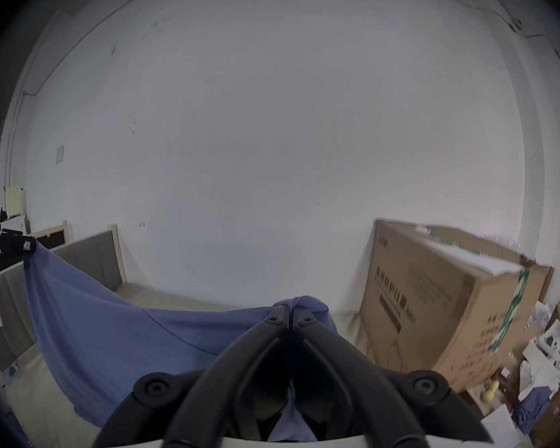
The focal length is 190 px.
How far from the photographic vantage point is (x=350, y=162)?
79.2 centimetres

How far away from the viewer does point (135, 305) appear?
2.641 feet

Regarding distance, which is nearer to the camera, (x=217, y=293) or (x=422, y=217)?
(x=422, y=217)

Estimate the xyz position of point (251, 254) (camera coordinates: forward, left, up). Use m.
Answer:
(0.917, 0.138, -0.147)

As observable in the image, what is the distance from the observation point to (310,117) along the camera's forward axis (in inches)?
30.25

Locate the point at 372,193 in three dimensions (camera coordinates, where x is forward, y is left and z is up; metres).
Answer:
(0.808, -0.423, 0.142)

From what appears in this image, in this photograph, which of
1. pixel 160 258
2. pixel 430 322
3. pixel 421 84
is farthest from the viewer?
pixel 160 258

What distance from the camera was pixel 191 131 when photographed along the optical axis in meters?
0.831

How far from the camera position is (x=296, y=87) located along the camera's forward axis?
0.742m

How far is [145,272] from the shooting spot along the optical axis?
3.334ft

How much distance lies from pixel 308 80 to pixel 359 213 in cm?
67.3

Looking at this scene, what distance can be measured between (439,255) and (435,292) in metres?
0.093

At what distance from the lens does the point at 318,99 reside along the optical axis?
0.745 metres

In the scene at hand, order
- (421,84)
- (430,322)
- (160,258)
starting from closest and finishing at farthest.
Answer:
(430,322)
(421,84)
(160,258)

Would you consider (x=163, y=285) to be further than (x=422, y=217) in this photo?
Yes

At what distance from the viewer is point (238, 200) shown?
2.874 ft

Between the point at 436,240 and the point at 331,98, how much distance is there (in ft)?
2.397

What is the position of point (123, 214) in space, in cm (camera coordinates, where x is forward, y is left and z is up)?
(96.1, 98.7, 6.3)

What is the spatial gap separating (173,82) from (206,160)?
54.6 cm

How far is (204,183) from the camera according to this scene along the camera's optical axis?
2.874 ft

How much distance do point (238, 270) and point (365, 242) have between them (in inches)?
25.12

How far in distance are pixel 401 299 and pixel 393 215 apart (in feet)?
1.452

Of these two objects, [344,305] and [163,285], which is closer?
[344,305]
